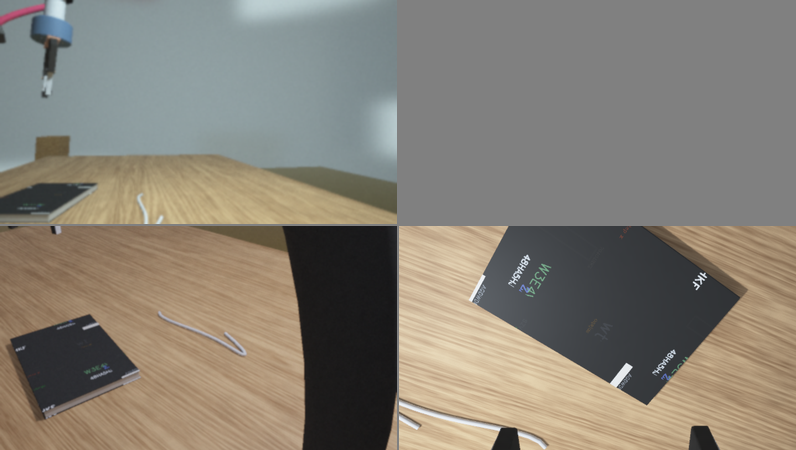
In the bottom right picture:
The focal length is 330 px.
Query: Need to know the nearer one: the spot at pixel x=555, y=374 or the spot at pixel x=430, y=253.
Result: The spot at pixel x=430, y=253
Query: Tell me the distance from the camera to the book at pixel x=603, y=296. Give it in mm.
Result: 344 mm
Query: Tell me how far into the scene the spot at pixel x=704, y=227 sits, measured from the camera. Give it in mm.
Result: 333 mm
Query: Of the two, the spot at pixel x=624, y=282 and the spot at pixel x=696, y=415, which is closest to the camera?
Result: The spot at pixel x=624, y=282
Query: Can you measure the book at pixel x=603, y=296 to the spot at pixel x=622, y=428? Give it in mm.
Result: 184 mm
